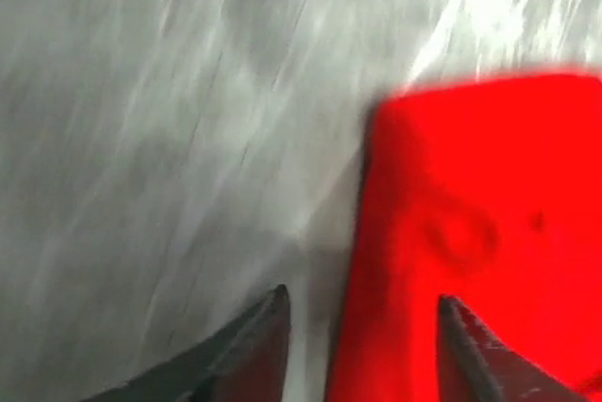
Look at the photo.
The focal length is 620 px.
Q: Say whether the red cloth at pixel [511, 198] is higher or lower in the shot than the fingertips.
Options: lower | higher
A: higher
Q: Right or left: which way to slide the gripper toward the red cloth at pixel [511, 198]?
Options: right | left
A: right
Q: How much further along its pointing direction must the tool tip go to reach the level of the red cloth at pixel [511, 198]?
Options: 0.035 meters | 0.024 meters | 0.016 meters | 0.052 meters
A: 0.052 meters
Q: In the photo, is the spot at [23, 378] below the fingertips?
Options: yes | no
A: yes
